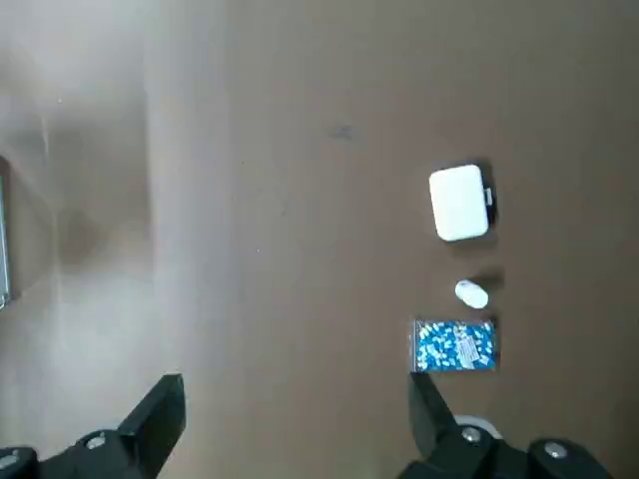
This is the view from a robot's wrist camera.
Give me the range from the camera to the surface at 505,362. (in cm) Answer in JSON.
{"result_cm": 64.5}

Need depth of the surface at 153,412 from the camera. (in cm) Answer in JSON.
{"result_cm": 11.4}

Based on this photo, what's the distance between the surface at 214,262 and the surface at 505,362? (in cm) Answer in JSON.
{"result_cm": 51.2}

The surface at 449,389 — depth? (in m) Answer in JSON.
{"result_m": 0.650}

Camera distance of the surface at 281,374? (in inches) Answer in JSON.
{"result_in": 25.5}

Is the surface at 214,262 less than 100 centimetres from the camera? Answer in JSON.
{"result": true}

